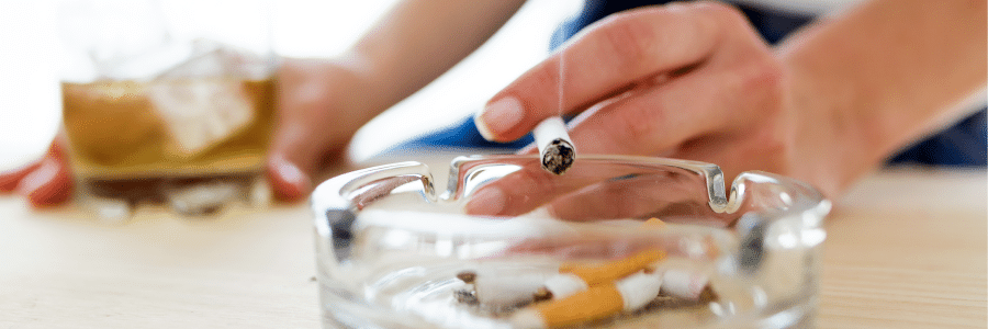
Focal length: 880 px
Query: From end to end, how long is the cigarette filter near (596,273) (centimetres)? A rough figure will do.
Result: 2
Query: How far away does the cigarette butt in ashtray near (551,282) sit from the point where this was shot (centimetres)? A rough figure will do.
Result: 15
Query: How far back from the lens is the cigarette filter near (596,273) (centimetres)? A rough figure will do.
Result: 15
